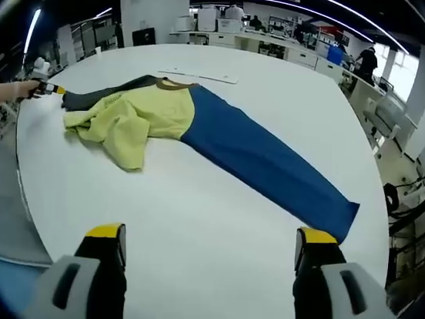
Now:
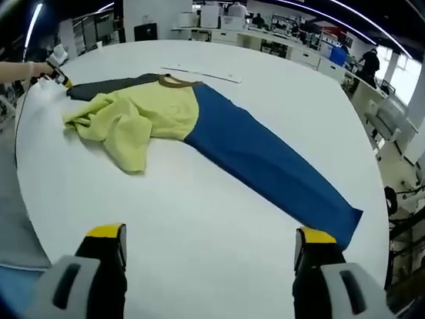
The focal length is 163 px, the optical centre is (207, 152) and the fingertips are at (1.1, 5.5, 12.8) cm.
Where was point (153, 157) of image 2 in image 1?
[150, 156]
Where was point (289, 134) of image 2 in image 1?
[283, 131]
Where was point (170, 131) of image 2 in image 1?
[167, 130]
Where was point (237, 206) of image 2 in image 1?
[233, 201]
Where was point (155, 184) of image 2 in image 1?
[153, 182]
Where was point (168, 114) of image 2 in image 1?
[164, 115]
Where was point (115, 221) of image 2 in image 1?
[114, 221]
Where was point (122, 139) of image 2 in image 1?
[120, 138]
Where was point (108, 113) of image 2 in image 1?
[107, 115]
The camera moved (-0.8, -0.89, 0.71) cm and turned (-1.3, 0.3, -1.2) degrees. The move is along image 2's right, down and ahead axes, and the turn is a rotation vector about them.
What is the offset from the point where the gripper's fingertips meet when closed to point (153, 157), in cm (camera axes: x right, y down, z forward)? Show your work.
Same point in image 1: (150, 156)
Lens distortion: small
Corrected for the turn = (150, 156) rotated by (1.3, -0.3, 1.2) degrees = (149, 151)
Disparity in y = 151 - 157 = -6 px, too small to triangulate
Depth by eye: about 23.0 cm
Right of the camera: about -8.0 cm
Down from the camera: about 0.8 cm
From the fingertips = (right, down, depth) - fingertips = (-8.0, 0.8, 23.0) - (1.1, 5.5, 12.8) = (-9.1, -4.7, 10.2) cm
Between the fingers? no
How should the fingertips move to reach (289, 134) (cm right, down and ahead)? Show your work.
Same point in image 1: (283, 131)
Lens distortion: small
Corrected for the turn = (283, 131) rotated by (1.3, -0.3, 1.2) degrees = (283, 129)
Disparity in x = 283 - 289 = -6 px, too small to triangulate
Depth by eye: about 28.2 cm
Right of the camera: about 15.4 cm
Down from the camera: about -3.4 cm
From the fingertips = (right, down, depth) - fingertips = (15.4, -3.4, 28.2) - (1.1, 5.5, 12.8) = (14.3, -8.9, 15.4) cm
Between the fingers? no
